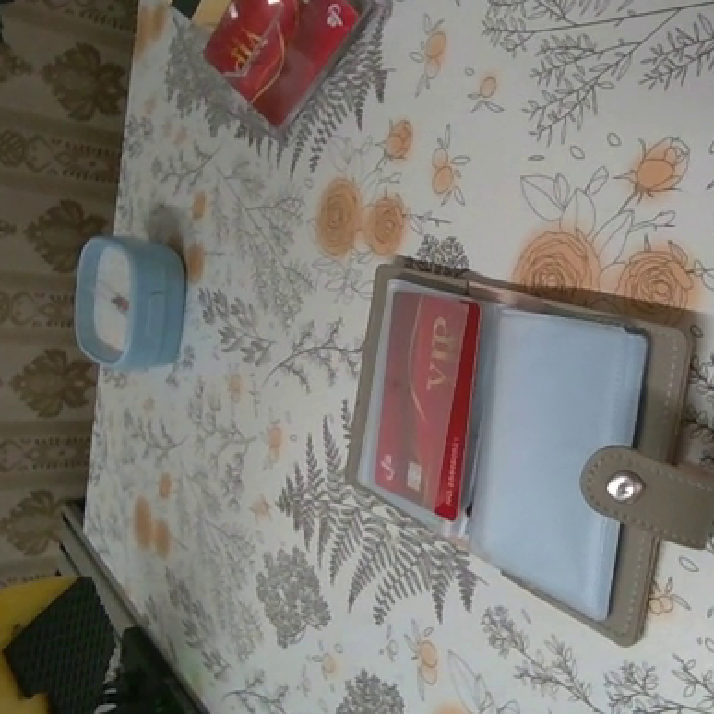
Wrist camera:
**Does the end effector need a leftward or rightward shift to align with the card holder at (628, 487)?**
Pretty sure it's right.

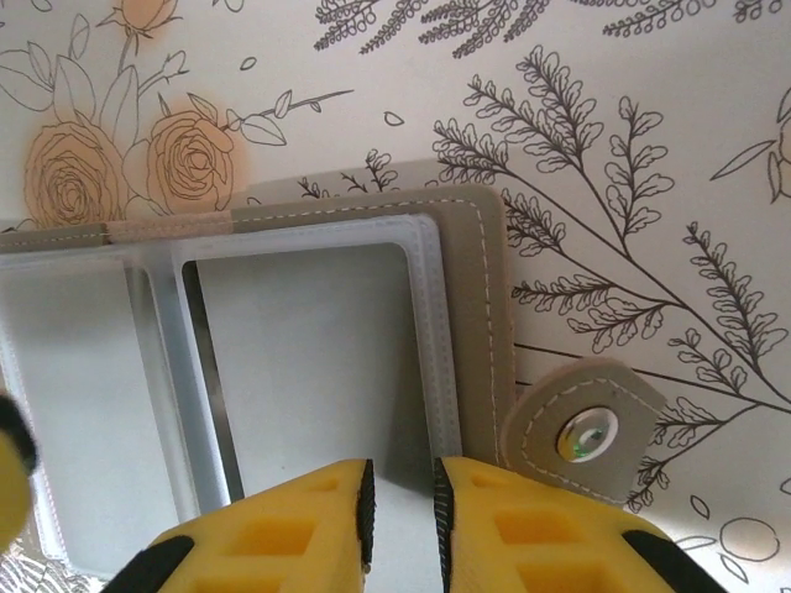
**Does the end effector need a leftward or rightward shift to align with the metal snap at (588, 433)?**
Pretty sure it's right.

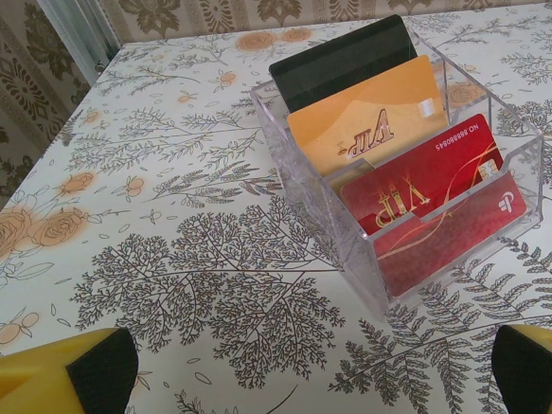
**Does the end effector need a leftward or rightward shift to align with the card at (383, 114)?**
Pretty sure it's right.

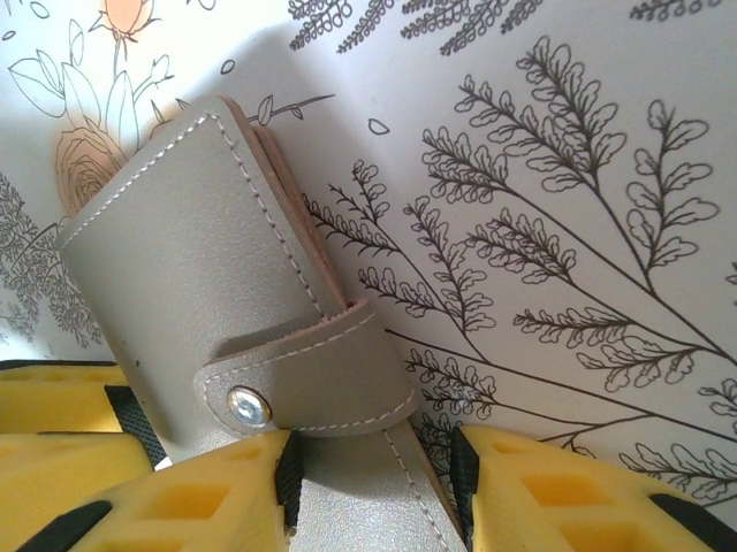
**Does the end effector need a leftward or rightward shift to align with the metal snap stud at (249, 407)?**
Pretty sure it's left.

